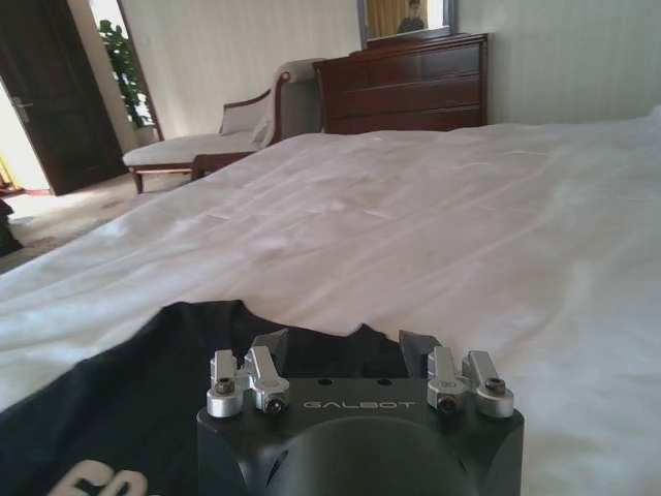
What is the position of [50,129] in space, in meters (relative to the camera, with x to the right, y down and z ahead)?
(-2.831, -1.254, 4.125)

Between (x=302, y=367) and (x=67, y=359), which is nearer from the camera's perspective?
(x=302, y=367)

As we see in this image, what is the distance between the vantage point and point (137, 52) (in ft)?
12.876

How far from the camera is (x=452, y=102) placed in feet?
8.482

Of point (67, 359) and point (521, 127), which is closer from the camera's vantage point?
point (67, 359)

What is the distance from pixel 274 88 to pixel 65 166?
286.6 cm

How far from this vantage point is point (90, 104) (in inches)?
173.70

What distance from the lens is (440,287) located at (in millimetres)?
452

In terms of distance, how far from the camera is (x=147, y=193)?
366.9 centimetres

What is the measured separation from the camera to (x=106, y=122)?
15.008 feet

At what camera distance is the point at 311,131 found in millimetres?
3209

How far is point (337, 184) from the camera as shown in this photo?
0.866m

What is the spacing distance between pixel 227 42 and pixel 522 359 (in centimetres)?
384.3

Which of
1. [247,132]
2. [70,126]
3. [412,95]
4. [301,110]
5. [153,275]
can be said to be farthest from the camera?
[70,126]

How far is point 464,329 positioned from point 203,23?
3.945 metres

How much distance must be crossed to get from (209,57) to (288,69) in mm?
1392

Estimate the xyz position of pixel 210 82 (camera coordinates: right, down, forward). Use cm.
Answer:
(-107.5, -158.0, 375.5)

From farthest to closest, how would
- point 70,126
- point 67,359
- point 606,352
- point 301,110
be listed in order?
point 70,126, point 301,110, point 67,359, point 606,352

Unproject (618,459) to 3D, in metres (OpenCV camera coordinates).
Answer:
(0.188, 0.133, 0.258)

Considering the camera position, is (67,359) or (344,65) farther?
(344,65)

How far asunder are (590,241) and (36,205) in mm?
4703

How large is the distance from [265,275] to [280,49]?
330.5 cm

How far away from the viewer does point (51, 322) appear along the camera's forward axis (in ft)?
1.664
